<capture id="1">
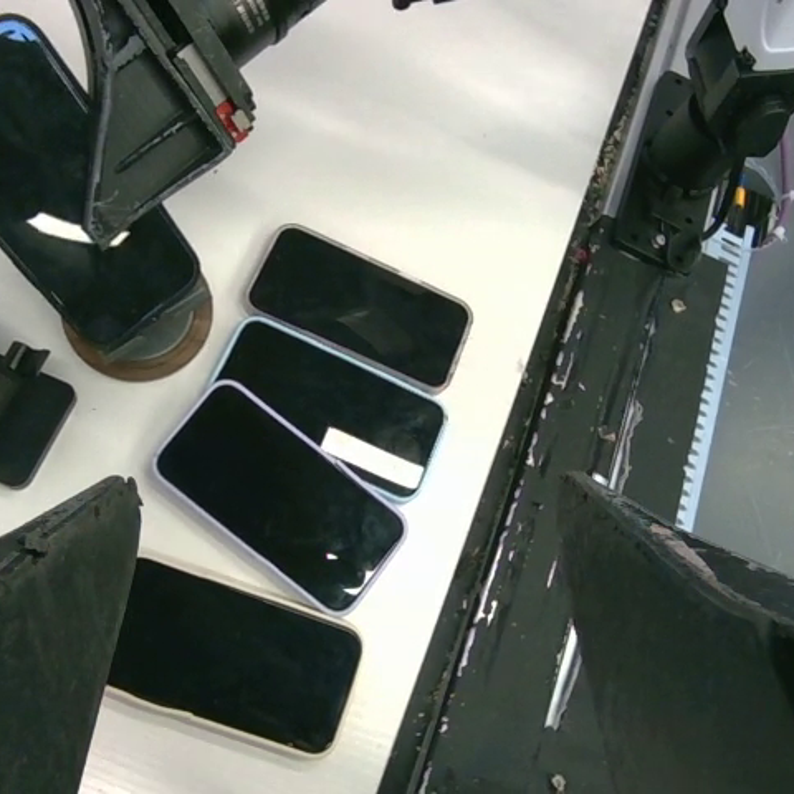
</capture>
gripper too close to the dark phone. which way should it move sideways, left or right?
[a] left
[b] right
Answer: b
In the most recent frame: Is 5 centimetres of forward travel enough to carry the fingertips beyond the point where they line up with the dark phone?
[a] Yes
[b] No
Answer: b
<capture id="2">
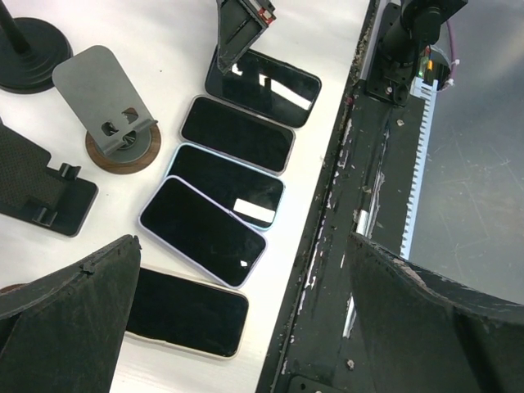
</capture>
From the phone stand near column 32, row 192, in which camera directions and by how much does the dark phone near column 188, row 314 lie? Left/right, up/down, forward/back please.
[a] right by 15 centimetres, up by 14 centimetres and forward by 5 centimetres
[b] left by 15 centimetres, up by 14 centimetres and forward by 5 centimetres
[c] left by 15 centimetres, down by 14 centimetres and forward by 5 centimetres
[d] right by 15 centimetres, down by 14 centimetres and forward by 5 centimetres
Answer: d
